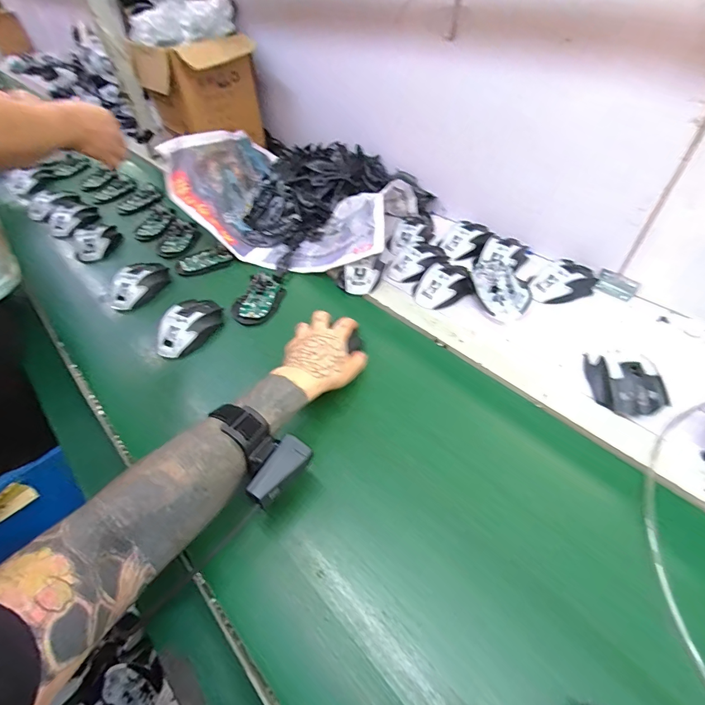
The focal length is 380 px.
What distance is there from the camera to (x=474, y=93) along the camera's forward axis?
25.76 inches

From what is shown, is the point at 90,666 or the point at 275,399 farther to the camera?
the point at 90,666

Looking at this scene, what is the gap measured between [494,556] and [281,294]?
1.598ft

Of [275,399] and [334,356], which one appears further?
[334,356]

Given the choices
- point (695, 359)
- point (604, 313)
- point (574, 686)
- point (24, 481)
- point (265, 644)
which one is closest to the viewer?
point (574, 686)

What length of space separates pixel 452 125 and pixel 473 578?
0.73 m

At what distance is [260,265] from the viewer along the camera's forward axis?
2.364 ft

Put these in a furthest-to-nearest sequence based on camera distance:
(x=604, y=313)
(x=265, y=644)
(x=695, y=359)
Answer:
1. (x=604, y=313)
2. (x=695, y=359)
3. (x=265, y=644)

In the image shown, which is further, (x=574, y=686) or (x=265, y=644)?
(x=265, y=644)

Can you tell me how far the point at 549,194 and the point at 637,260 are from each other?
18.0cm

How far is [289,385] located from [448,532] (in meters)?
0.22

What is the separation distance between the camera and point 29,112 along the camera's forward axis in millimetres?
472

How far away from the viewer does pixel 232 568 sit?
385 millimetres

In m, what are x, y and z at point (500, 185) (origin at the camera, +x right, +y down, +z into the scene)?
(0.276, -0.312, 0.716)

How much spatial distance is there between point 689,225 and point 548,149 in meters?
0.24

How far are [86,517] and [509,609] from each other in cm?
35.3

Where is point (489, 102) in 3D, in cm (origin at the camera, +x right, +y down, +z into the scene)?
(23.2, -42.4, 64.9)

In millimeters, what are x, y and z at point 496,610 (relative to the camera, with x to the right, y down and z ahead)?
(127, 228, 339)

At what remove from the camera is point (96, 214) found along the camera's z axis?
2.828ft

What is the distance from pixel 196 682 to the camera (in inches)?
12.34

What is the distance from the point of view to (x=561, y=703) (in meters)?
0.29

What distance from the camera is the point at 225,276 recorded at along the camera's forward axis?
710 millimetres

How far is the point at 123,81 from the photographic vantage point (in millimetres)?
936
